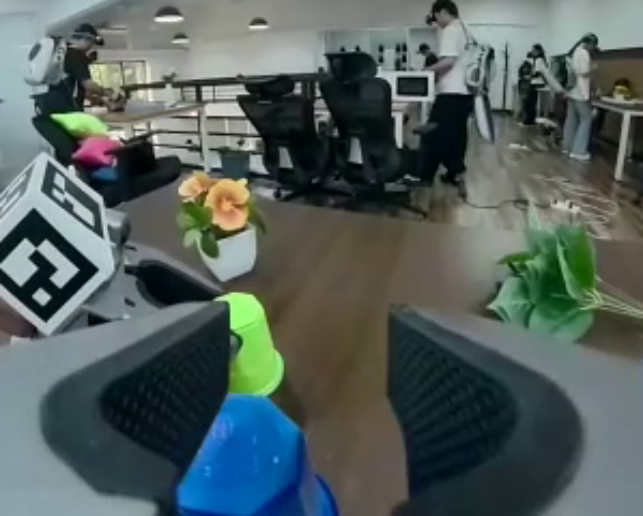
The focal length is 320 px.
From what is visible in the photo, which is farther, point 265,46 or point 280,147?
point 265,46

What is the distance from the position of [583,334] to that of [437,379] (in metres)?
0.360

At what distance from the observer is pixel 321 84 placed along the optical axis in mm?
1701

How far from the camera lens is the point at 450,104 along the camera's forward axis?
2208 mm

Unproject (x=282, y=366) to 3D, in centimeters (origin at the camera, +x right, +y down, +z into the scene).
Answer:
(-3.7, 10.8, 32.9)

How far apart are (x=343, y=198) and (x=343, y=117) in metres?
0.714

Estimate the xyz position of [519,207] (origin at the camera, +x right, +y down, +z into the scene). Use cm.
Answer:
(152.4, -31.1, 229.8)

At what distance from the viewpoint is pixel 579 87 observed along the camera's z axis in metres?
2.777

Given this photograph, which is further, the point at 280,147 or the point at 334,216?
the point at 280,147

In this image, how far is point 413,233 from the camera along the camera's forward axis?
0.549 meters

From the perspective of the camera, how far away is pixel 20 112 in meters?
3.189

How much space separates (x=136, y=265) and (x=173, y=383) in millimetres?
204

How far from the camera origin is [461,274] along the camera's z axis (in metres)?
0.443

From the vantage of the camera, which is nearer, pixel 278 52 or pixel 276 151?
pixel 276 151

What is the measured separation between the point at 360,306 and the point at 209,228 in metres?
0.203

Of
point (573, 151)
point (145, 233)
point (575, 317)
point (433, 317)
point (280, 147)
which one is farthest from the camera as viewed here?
point (573, 151)

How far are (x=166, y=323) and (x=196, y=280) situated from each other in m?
0.228

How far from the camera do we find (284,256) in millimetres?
499

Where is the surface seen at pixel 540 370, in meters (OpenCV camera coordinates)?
(0.042, 0.024, 0.060)

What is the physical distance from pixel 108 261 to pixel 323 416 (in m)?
0.211

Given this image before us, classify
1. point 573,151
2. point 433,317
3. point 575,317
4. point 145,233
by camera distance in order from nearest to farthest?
point 433,317
point 575,317
point 145,233
point 573,151

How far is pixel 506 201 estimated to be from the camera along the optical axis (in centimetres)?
241.9

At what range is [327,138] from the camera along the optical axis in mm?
2050
